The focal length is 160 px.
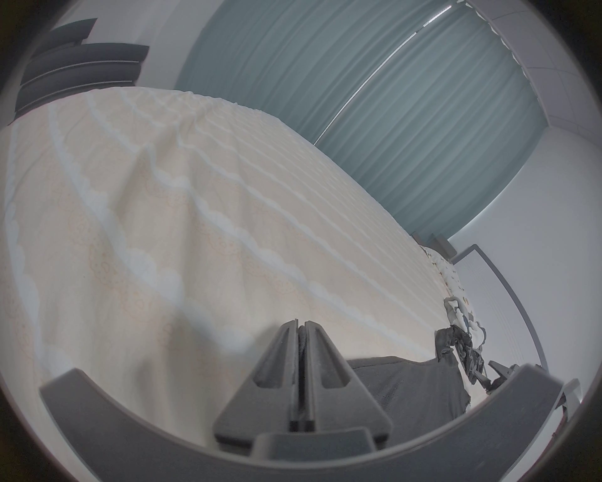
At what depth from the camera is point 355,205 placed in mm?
511

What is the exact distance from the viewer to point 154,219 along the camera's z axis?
0.096m

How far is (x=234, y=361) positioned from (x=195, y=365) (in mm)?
23

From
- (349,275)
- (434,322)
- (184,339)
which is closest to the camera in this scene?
(184,339)

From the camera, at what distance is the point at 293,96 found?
1.071m

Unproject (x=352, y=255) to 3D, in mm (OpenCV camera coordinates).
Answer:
(85, 22, 260)

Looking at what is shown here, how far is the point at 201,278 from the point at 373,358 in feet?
0.572

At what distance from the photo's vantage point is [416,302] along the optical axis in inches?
13.05

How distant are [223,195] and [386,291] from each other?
28.7 cm

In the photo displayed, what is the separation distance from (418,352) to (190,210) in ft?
1.203

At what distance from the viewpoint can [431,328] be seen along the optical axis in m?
0.300

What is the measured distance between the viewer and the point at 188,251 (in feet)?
0.322

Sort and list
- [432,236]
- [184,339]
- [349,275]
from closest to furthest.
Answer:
1. [184,339]
2. [349,275]
3. [432,236]

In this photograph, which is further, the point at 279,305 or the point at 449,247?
the point at 449,247

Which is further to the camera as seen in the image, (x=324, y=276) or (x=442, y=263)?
(x=442, y=263)

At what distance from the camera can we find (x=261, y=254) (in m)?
0.146

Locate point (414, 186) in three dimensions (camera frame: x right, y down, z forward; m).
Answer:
(1.073, -0.517, 1.289)

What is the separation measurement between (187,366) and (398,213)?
1.786 metres

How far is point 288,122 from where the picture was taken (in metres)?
1.203

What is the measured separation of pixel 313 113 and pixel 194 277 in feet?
4.954

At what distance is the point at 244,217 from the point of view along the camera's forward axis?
0.160 meters

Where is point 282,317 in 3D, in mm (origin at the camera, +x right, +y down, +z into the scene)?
(-14, 58, 118)

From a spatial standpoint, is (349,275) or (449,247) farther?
(449,247)
